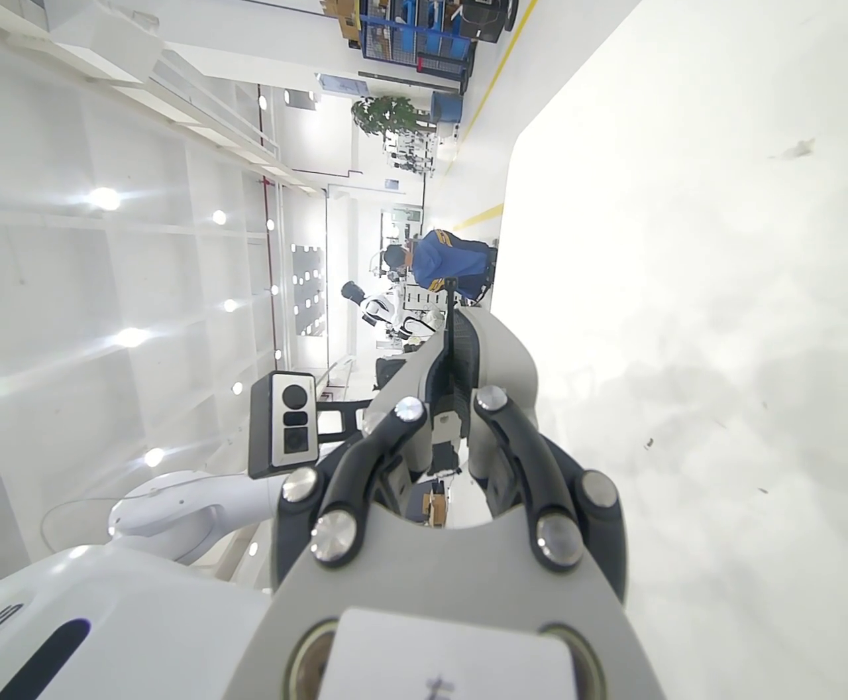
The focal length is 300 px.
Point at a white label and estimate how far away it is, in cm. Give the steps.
Location: (384, 657)
Opposite edges: (331, 654), (569, 654)
Apparent size = 569 − 331 = 238 px
Actual size ≈ 3.6 cm
Depth = focal length × actual size ÷ apparent size = 300 × 3.6 ÷ 238 = 4.5 cm
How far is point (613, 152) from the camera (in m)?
0.30
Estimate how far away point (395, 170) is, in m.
6.69
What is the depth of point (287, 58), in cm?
393.4
